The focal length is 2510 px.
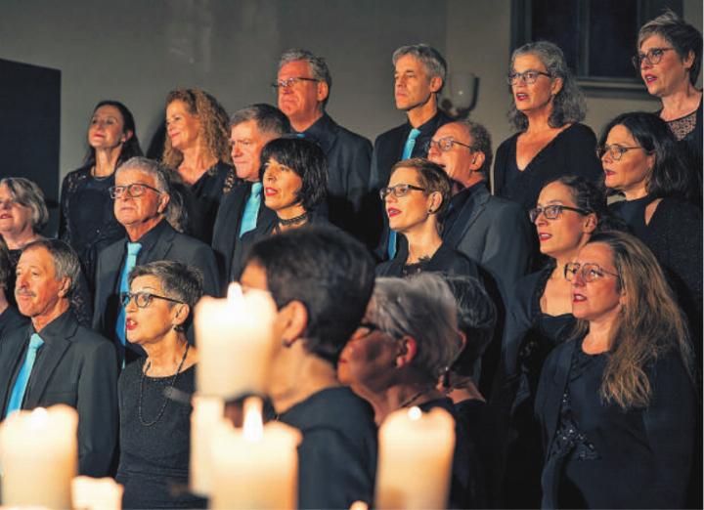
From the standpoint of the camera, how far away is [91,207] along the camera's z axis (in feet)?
39.8

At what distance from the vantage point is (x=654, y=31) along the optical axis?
968cm

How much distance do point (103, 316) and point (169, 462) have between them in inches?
84.9

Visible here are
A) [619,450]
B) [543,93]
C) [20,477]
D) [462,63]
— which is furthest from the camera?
[462,63]

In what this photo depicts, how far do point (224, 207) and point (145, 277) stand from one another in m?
1.64

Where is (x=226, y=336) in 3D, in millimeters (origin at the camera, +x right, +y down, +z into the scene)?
(-137, 89, 2734)

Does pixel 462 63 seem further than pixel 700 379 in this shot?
Yes

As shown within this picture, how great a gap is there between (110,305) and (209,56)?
5551mm

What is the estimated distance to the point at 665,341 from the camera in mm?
6840

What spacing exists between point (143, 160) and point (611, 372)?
426cm

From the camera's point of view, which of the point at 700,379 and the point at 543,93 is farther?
the point at 543,93

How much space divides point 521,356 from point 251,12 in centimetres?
769

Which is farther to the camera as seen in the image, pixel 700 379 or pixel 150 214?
pixel 150 214

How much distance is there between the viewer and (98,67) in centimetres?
1527

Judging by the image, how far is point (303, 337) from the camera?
360cm

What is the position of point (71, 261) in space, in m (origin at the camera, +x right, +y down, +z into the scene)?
(-1.10, 0.02, 9.81)

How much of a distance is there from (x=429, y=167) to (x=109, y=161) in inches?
153

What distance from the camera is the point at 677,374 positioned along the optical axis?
6.67m

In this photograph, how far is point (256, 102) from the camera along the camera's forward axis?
15.6 meters

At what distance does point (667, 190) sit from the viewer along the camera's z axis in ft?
28.4

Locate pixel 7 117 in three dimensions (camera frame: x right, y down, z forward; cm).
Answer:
(-204, -81, 1480)

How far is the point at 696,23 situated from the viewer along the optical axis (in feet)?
52.1

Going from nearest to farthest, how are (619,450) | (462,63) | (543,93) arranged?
(619,450) < (543,93) < (462,63)
